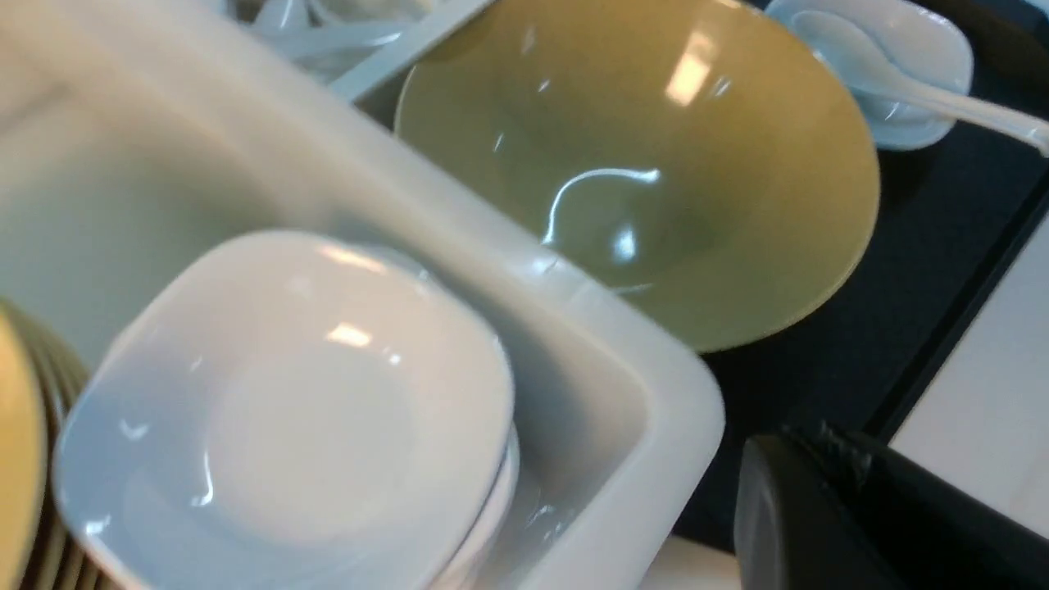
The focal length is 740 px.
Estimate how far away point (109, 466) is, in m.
0.23
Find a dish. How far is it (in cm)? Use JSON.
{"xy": [919, 38], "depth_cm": 46.7}
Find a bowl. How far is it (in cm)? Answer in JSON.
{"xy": [282, 443], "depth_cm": 24.0}
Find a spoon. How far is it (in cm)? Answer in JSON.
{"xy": [846, 50], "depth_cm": 48.2}
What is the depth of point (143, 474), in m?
0.23
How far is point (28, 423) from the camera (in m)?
0.21
